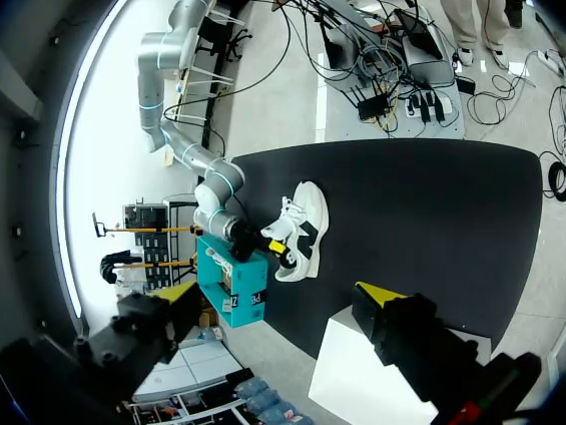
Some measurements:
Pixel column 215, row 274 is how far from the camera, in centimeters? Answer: about 108.6 cm
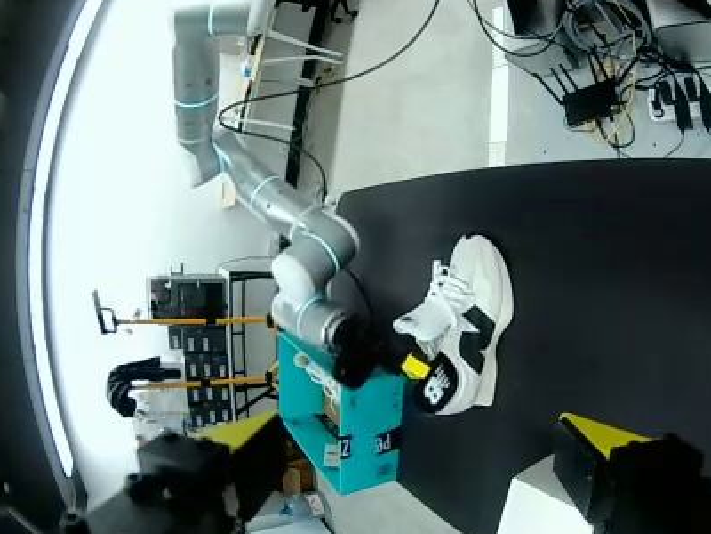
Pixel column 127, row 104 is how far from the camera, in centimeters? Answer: about 278.1 cm
